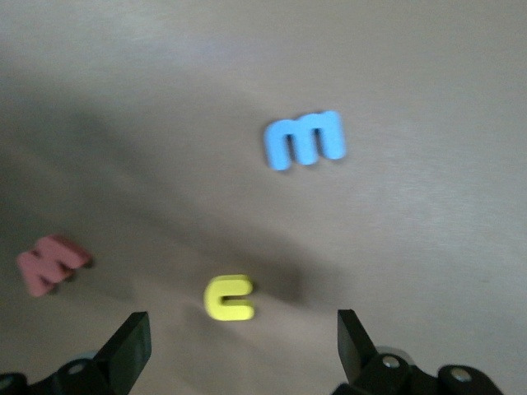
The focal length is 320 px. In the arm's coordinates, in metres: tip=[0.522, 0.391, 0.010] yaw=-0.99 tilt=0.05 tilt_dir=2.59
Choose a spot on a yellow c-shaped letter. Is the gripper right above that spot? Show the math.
Yellow c-shaped letter: at (224, 288)
Spot straight below the gripper: (245, 308)
Error right in the picture ≈ -0.010 m
Error up in the picture ≈ 0.012 m
Picture right, in the arm's axes = (cos(yaw), sin(yaw)) = (cos(-0.99), sin(-0.99)) = (0.549, -0.836)
Picture up, in the arm's axes = (-sin(yaw), cos(yaw)) = (0.836, 0.549)
Move = error right × picture right + error up × picture up = -0.010 × (0.549, -0.836) + 0.012 × (0.836, 0.549) = (0.005, 0.015) m
New position = tip + move = (0.522, 0.391) + (0.005, 0.015) = (0.527, 0.406) m
Distance to move = √(0.005² + 0.015²) = 0.016 m
Lined up (within 0.02 m)? 0.016 < 0.02, so yes
